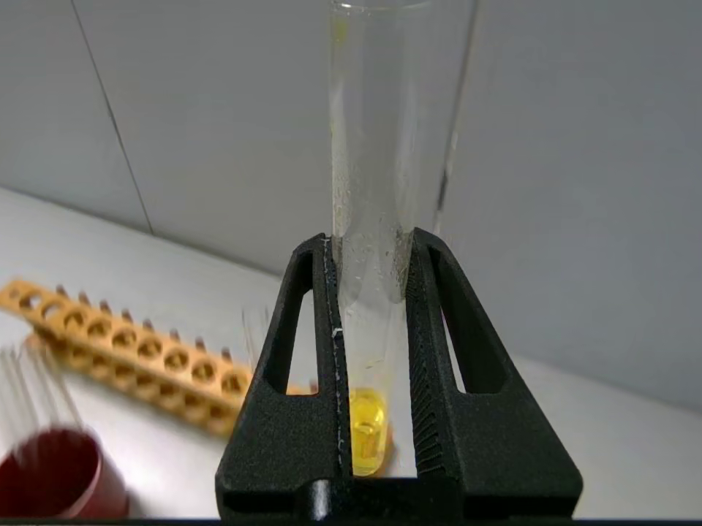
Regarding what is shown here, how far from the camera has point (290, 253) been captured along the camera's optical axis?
1.902ft

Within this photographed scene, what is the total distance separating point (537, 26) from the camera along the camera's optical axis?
12.84 inches

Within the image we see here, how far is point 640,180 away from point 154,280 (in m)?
0.535

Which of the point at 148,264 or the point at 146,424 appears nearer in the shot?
the point at 146,424

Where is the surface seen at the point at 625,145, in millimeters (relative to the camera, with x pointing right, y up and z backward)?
(199, 86, -354)

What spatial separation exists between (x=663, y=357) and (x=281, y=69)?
448mm

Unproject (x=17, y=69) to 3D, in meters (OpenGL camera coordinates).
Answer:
(-0.405, 0.235, -0.559)

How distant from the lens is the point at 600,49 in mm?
321

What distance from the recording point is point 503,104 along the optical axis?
368 millimetres

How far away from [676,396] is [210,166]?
0.549 meters

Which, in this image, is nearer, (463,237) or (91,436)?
(91,436)

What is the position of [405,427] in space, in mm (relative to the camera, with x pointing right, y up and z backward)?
(53, -160, -466)

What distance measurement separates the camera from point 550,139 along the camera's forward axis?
14.62 inches

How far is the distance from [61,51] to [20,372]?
1.160 ft

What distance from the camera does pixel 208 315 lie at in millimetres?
563

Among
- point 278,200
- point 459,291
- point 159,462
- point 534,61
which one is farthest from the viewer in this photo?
point 278,200

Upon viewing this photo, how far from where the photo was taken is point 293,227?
1.804ft

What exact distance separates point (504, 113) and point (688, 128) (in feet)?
0.396

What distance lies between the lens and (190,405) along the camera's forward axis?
1.523 feet

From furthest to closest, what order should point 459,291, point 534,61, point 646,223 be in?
point 646,223
point 534,61
point 459,291

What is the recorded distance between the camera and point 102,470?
339 millimetres

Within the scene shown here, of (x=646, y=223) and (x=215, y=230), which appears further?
(x=215, y=230)

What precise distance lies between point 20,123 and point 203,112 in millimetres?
322
